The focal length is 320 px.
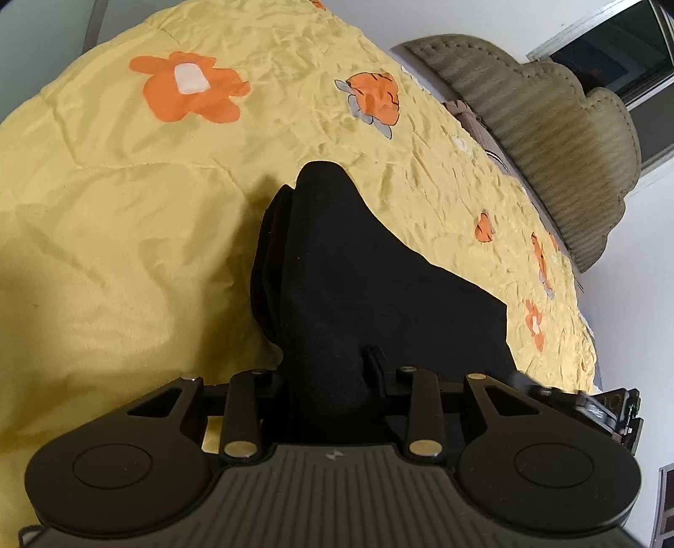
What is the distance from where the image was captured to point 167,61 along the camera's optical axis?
0.537 feet

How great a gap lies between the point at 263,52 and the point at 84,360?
305mm

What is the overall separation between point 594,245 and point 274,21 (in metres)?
2.377

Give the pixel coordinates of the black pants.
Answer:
(358, 269)

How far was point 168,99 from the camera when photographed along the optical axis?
0.515 ft

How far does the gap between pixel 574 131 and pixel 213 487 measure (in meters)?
1.766

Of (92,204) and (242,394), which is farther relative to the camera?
(92,204)

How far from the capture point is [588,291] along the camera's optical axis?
5.964 ft

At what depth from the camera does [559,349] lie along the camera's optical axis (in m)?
0.557

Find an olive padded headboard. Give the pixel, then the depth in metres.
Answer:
(547, 139), 1.164 metres

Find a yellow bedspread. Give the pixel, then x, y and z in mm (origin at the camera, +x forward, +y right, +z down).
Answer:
(126, 210), at (127, -100, -35)

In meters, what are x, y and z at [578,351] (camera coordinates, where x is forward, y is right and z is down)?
(0.691, 0.701, 0.192)

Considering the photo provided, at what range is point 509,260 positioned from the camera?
1.579 ft

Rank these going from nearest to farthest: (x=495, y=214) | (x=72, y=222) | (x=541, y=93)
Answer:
(x=72, y=222) < (x=495, y=214) < (x=541, y=93)

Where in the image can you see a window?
(611, 50)

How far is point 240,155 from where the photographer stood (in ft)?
0.612

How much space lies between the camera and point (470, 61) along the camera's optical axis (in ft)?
3.138

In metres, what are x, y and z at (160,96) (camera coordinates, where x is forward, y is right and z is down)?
(0.153, -0.109, -0.119)

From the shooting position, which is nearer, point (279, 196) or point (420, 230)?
point (279, 196)

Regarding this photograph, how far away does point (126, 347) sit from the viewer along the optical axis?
111 millimetres

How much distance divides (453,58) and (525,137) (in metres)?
0.532
